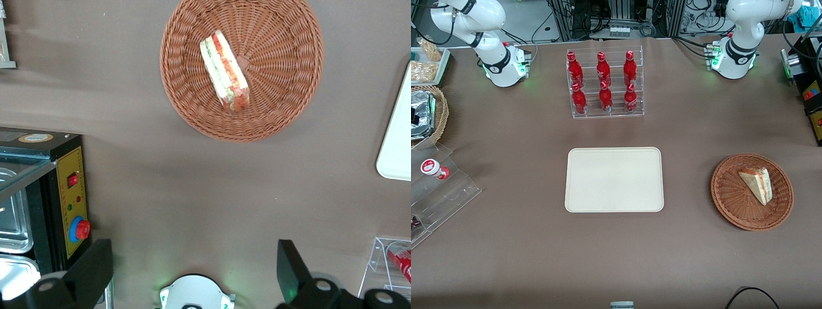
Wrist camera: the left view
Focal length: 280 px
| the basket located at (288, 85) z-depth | 0.545 m. |
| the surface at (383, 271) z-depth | 0.677 m. |
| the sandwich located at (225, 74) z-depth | 0.459 m. |
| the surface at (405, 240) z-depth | 0.644 m. |
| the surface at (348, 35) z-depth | 0.515 m. |
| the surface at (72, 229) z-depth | 0.615 m. |
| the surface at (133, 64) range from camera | 0.574 m. |
